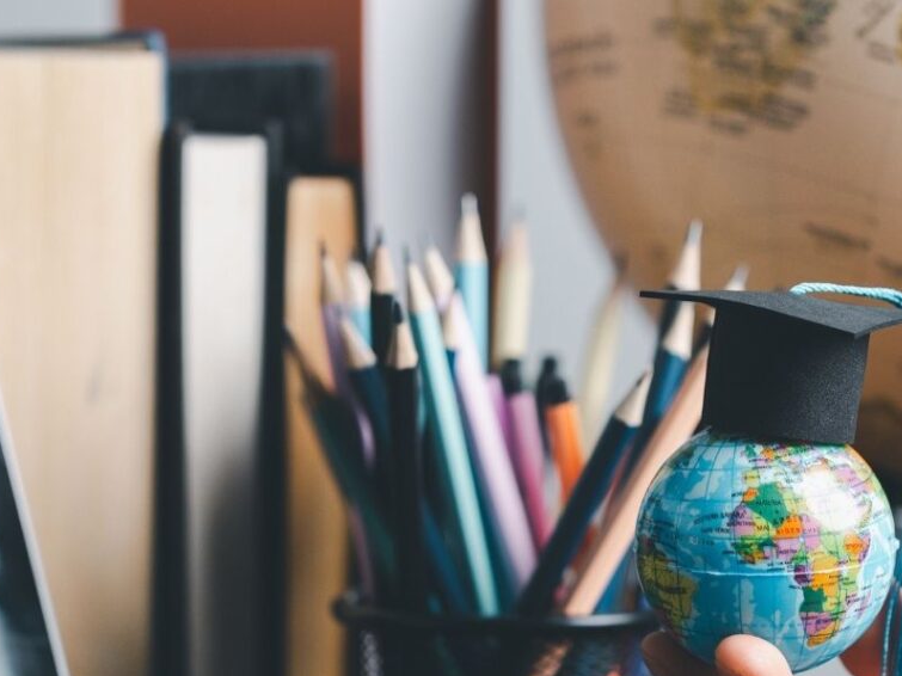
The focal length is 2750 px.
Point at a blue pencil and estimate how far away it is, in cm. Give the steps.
Pixel: (452, 444)
Edges: (410, 263), (489, 613)
Size in pixels = √((489 - 410)² + (613 - 263)²) = 359 px
True size ≈ 9.3 cm
Distance = focal length × true size / size in pixels = 2750 × 9.3 / 359 = 71.2 cm
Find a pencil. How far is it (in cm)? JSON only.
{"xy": [574, 607], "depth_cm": 71.1}
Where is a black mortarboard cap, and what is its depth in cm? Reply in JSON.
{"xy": [789, 362], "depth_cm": 61.4}
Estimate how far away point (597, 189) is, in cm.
79.3
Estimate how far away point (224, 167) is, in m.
0.778
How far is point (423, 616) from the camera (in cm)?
71.3
